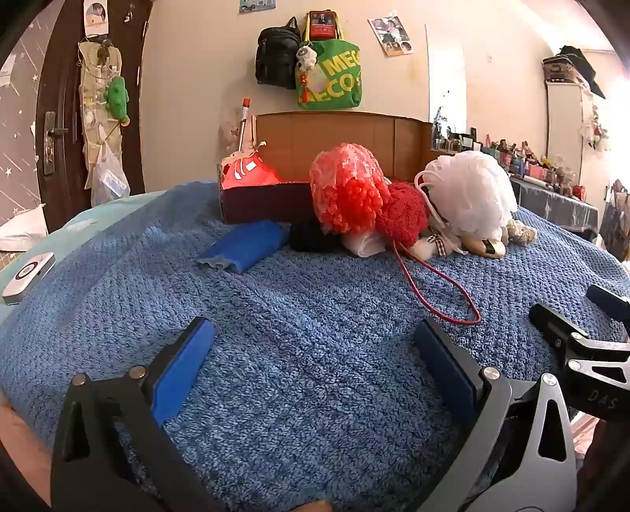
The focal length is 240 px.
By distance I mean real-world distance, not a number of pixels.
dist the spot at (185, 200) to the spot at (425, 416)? approximately 39.2 centimetres
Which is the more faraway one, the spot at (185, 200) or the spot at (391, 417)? the spot at (185, 200)
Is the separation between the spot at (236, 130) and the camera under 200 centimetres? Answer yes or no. yes
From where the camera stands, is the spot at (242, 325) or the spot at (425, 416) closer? the spot at (425, 416)
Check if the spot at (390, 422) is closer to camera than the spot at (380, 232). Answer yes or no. yes
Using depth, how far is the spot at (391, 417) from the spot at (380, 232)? approximately 13.0 centimetres
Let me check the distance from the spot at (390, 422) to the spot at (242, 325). approximately 7.9 centimetres
